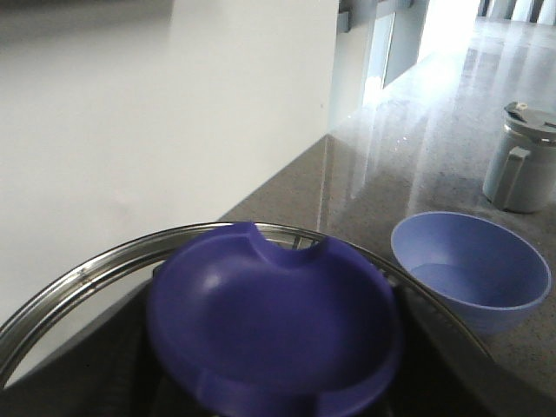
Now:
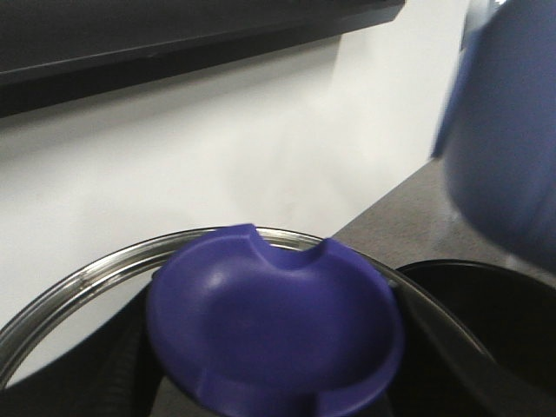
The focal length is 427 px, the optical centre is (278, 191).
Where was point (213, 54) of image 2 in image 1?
out of view
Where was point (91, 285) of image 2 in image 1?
moved
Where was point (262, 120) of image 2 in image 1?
[60, 93]
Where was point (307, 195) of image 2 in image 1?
[152, 191]
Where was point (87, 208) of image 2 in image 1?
out of view
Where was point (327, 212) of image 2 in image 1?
[185, 210]
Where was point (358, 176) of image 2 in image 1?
[224, 165]
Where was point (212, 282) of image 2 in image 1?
moved
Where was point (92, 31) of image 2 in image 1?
out of view
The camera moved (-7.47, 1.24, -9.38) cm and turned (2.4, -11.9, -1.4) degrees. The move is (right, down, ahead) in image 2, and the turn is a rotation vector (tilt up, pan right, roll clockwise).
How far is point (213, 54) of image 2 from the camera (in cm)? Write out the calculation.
Match in image 1: out of view, so can't triangulate
Depth by eye ~ 29.2 cm
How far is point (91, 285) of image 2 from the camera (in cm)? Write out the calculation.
Match in image 1: it moved, so can't triangulate
Depth by eye ~ 15.6 cm
